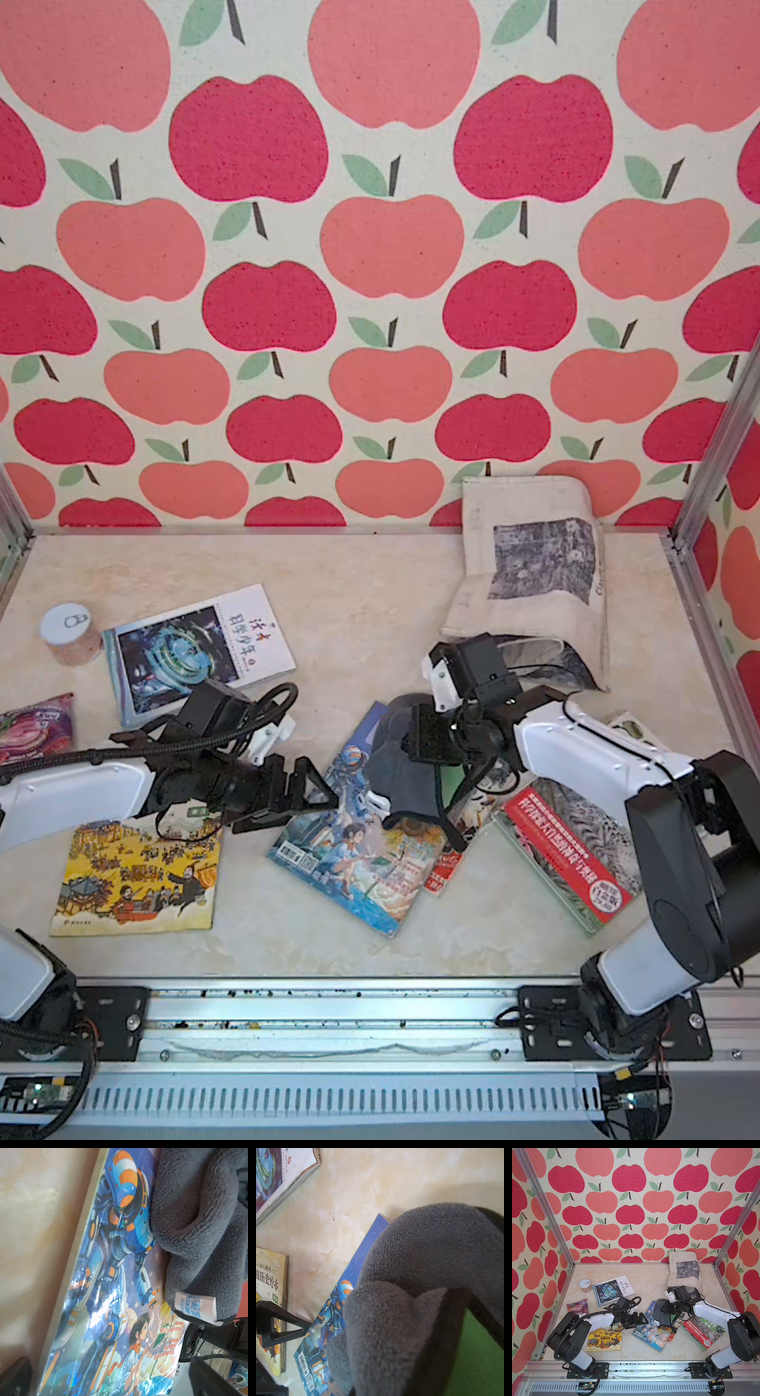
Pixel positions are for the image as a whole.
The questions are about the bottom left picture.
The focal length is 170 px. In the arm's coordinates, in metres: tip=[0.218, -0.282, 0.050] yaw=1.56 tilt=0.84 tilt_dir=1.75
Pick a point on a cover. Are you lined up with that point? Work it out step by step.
Cover: at (107, 1302)
Going straight down, the gripper lands at: (86, 1344)
Offset right in the image ≈ 0.018 m
Offset up in the image ≈ 0.021 m
Image right, in the arm's axes = (cos(yaw), sin(yaw)) = (cos(1.56), sin(1.56)) = (0.011, 1.000)
Image up, in the arm's axes = (-sin(yaw), cos(yaw)) = (-1.000, 0.011)
Move = offset right · image right + offset up · image up = 0.018 · (0.011, 1.000) + 0.021 · (-1.000, 0.011) = (-0.021, 0.018) m
Target = tip + move = (0.218, -0.282) + (-0.021, 0.018) = (0.197, -0.264) m
Distance to move = √((-0.021)² + 0.018²) = 0.028 m
Lined up (within 0.02 m)? 0.028 ≥ 0.02, so no
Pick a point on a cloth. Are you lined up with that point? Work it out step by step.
Cloth: at (212, 1210)
Going straight down, the gripper lands at: (86, 1344)
Offset right in the image ≈ 0.074 m
Offset up in the image ≈ 0.075 m
Image right, in the arm's axes = (cos(yaw), sin(yaw)) = (cos(1.56), sin(1.56)) = (0.011, 1.000)
Image up, in the arm's axes = (-sin(yaw), cos(yaw)) = (-1.000, 0.011)
Move = offset right · image right + offset up · image up = 0.074 · (0.011, 1.000) + 0.075 · (-1.000, 0.011) = (-0.074, 0.075) m
Target = tip + move = (0.218, -0.282) + (-0.074, 0.075) = (0.144, -0.207) m
Distance to move = √((-0.074)² + 0.075²) = 0.105 m
Lined up (within 0.02 m)? 0.105 ≥ 0.02, so no
